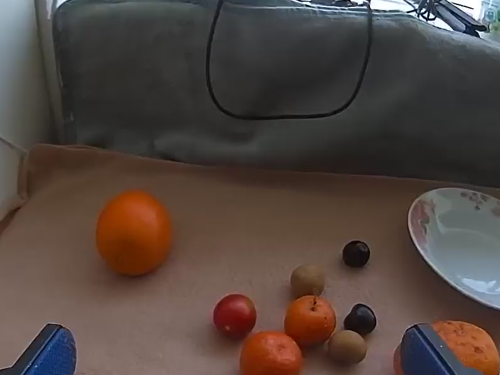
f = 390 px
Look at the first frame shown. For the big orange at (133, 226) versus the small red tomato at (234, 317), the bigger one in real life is the big orange.
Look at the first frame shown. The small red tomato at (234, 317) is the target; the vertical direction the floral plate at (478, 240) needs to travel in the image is down.
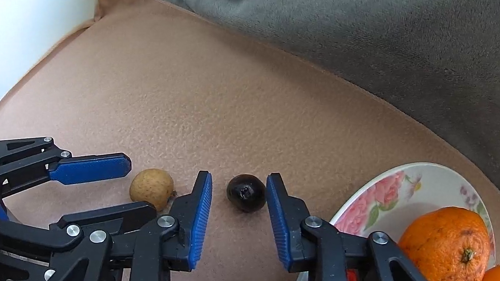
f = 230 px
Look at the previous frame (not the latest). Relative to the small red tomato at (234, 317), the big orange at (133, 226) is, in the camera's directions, 7.9cm to the left, 6.3cm up and 3.0cm forward.
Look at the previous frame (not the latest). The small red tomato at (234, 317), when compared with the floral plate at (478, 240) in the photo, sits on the left.
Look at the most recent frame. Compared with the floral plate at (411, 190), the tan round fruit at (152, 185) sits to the left in the photo.
